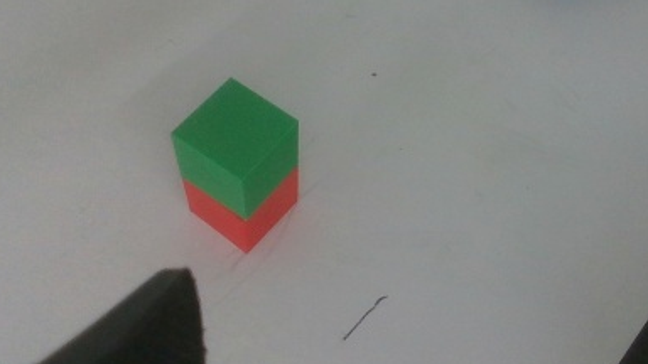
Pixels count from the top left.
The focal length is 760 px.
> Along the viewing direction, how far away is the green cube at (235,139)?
16.6 inches.
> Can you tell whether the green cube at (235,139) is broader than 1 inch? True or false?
True.
